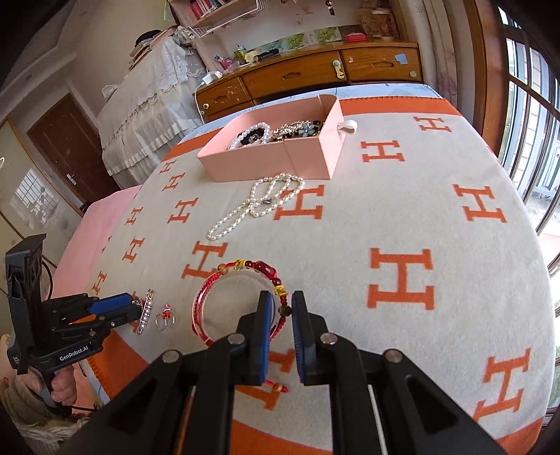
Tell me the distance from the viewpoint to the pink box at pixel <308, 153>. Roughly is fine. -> The depth is 19 centimeters.
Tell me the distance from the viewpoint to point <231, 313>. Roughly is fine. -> The depth is 16 centimeters.
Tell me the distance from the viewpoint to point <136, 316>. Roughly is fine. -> The depth is 18 centimeters.
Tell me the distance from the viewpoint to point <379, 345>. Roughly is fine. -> The depth is 11 centimeters.
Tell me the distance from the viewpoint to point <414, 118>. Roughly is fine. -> The depth is 22 centimeters.
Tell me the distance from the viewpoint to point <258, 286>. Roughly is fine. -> The depth is 17 centimeters.
